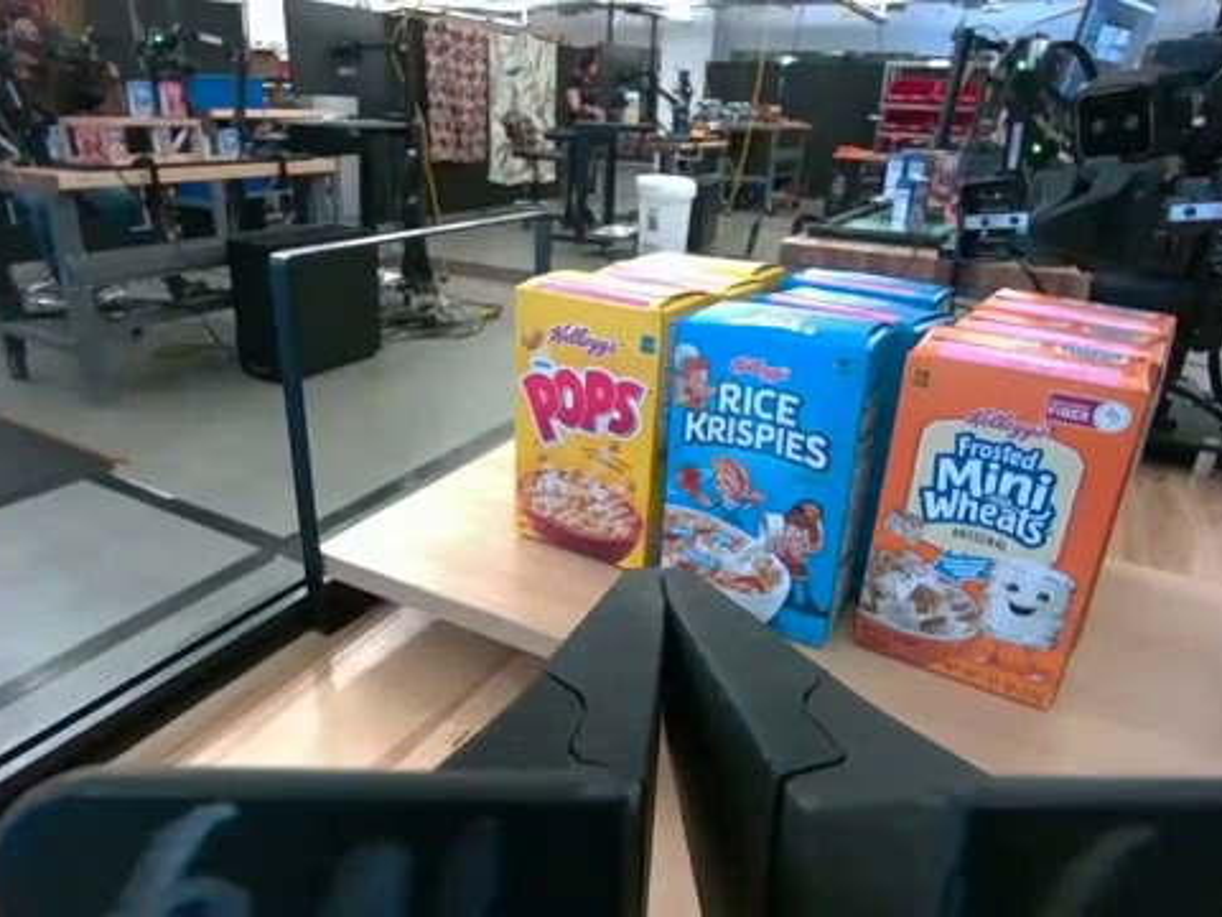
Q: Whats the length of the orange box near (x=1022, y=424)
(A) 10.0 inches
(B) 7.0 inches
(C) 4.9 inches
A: C
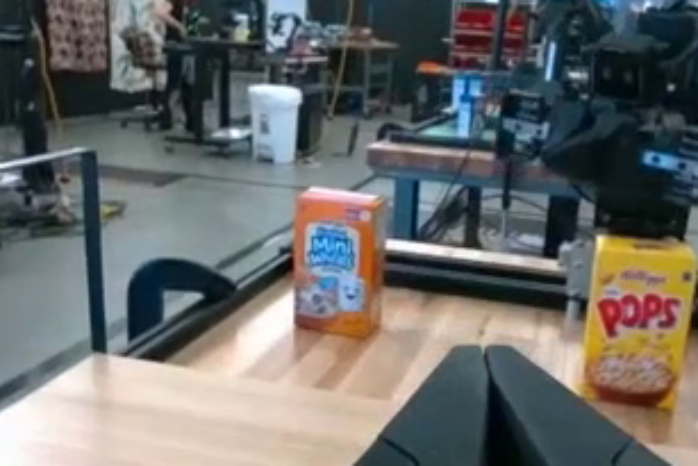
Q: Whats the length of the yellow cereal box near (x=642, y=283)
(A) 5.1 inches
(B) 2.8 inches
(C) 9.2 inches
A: A
